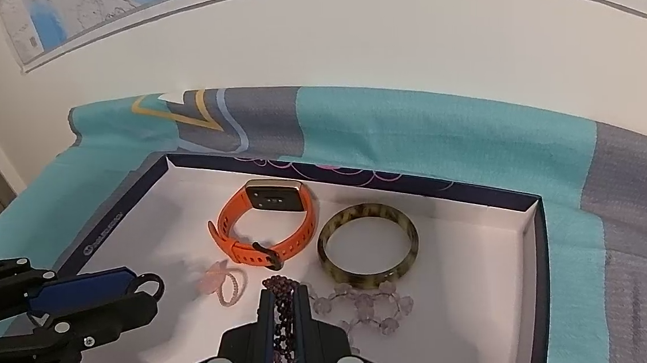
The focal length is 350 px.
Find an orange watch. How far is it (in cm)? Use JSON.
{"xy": [285, 195], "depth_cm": 24.0}
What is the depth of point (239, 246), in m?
0.22
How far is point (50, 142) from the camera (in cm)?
71.1
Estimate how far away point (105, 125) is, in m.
0.46
